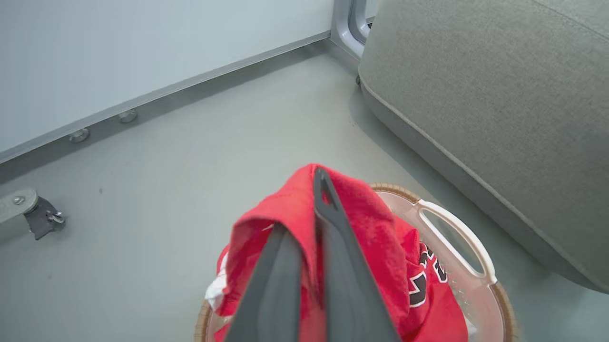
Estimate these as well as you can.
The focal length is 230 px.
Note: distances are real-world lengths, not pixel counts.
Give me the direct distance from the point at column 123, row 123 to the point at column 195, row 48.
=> About 25.0 cm.
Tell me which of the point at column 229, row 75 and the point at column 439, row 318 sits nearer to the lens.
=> The point at column 439, row 318.
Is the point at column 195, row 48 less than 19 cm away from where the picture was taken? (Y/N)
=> N.
